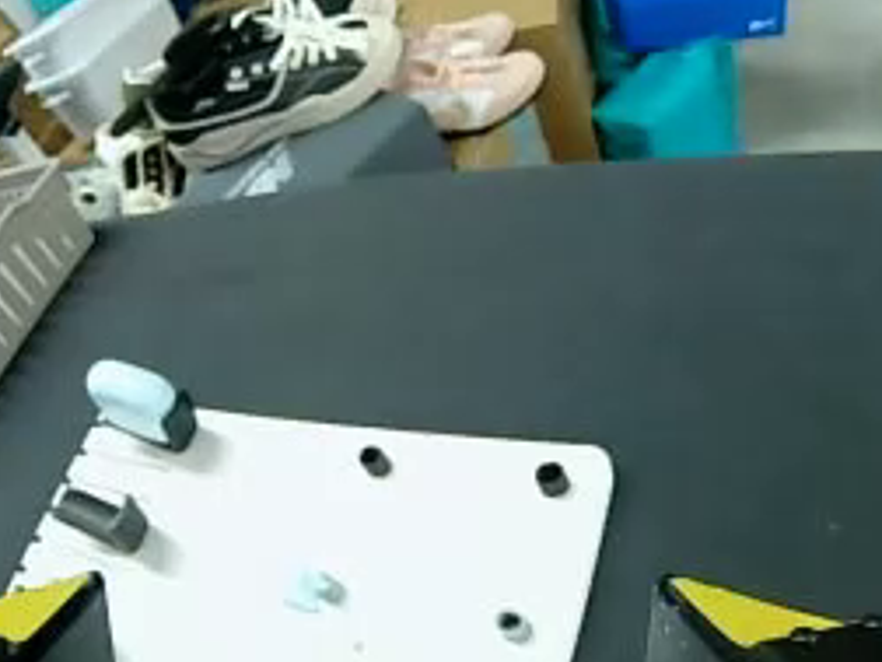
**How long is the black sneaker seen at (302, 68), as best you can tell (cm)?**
End to end, the black sneaker seen at (302, 68) spans about 28.5 centimetres.

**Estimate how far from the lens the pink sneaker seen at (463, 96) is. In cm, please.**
The camera sees the pink sneaker seen at (463, 96) at a depth of 88.3 centimetres.

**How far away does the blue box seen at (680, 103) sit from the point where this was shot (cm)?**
The distance between the camera and the blue box seen at (680, 103) comes out to 112.7 centimetres.

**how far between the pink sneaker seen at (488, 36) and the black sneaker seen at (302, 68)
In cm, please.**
Between the pink sneaker seen at (488, 36) and the black sneaker seen at (302, 68), the distance is 33.0 centimetres.

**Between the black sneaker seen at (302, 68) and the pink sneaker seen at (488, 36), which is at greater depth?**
Comparing the black sneaker seen at (302, 68) with the pink sneaker seen at (488, 36), the object at greater depth is the pink sneaker.

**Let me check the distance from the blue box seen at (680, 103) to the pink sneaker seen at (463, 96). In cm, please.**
The estimated distance from the pink sneaker seen at (463, 96) to the blue box seen at (680, 103) is 47.3 centimetres.

